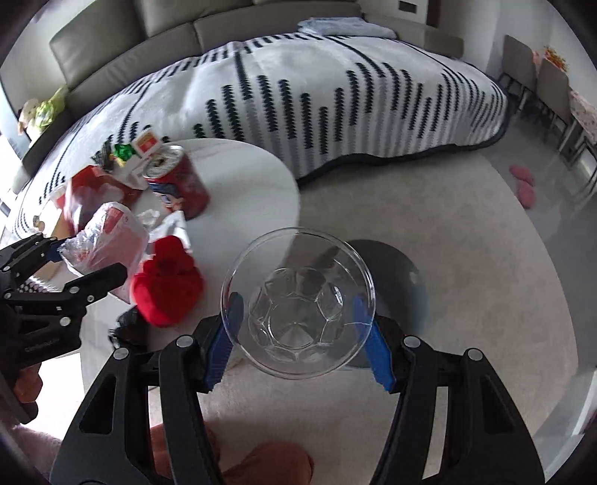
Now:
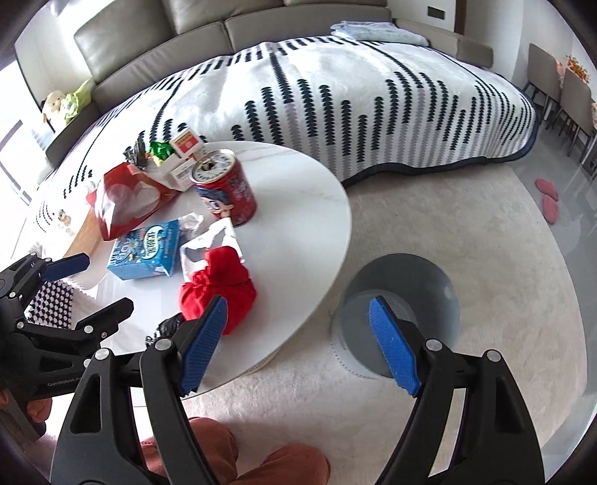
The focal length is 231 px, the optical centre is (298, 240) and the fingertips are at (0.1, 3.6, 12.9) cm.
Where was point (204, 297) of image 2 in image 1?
[151, 286]
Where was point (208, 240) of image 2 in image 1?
[161, 233]
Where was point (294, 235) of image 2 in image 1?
[243, 225]
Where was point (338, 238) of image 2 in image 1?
[285, 225]
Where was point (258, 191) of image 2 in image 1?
[211, 185]
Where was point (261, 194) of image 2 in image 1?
[213, 188]
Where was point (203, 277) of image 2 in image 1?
[151, 267]
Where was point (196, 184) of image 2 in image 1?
[148, 179]
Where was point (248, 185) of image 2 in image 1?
[198, 179]
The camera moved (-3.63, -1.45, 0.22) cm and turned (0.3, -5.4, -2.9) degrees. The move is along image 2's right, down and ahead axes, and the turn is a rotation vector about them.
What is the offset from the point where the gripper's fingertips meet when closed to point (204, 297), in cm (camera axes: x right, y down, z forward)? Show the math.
Same point in image 1: (151, 286)
Lens distortion: too large to triangulate
Estimated depth ≈ 18.5 cm
Right of the camera ≈ -8.2 cm
Down from the camera ≈ 5.0 cm
Offset = (right, down, depth) − fingertips = (-8.2, 5.0, 18.5) − (0.1, 3.6, 12.9) = (-8.3, 1.4, 5.6) cm
Between the fingers? no
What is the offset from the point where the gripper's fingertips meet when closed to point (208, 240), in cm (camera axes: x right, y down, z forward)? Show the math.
Same point in image 1: (161, 233)
Lens distortion: too large to triangulate
Estimated depth ≈ 27.0 cm
Right of the camera ≈ -11.1 cm
Down from the camera ≈ 0.0 cm
Offset = (right, down, depth) − fingertips = (-11.1, 0.0, 27.0) − (0.1, 3.6, 12.9) = (-11.2, -3.6, 14.1) cm
Between the fingers? no
